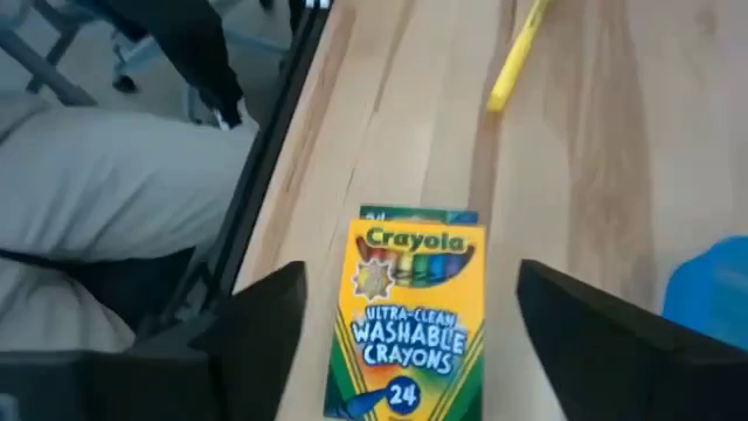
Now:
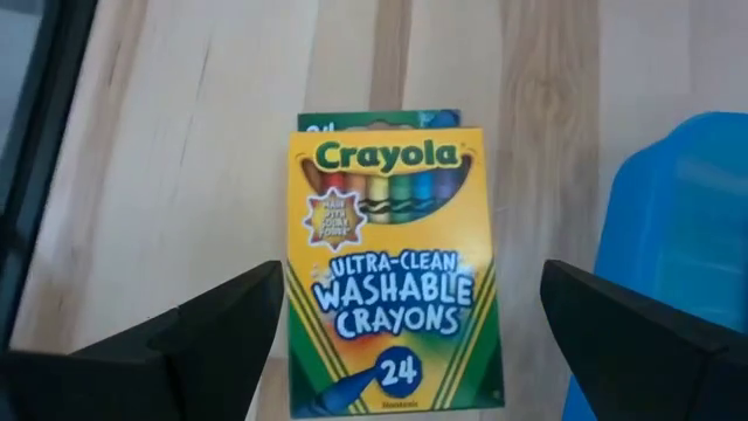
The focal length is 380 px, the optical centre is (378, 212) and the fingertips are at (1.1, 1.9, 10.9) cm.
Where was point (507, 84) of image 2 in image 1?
[575, 200]
